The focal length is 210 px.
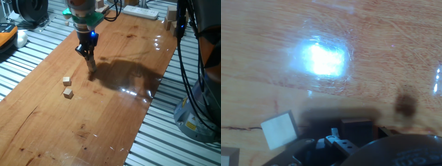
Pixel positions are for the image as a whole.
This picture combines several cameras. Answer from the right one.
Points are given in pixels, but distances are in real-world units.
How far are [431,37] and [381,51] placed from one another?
6.3 cm

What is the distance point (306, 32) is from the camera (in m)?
0.246

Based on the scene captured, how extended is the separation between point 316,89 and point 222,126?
4.56 inches

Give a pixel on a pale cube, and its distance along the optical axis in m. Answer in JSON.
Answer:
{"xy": [280, 131], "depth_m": 0.213}

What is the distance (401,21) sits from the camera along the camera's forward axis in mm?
256

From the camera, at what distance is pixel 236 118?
0.782ft

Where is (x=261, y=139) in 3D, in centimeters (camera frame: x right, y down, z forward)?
(-8.2, 6.5, 24.1)

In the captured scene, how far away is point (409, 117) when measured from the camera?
25.6 centimetres

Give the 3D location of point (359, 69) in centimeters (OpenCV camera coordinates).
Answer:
(3.3, -1.6, 25.1)

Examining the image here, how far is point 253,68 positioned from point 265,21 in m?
0.057

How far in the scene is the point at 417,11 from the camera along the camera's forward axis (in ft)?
0.845

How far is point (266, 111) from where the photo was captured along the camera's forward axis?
0.242m

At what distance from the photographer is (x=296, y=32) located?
0.245 m

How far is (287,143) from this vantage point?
0.214m

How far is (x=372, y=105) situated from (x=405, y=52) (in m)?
0.075
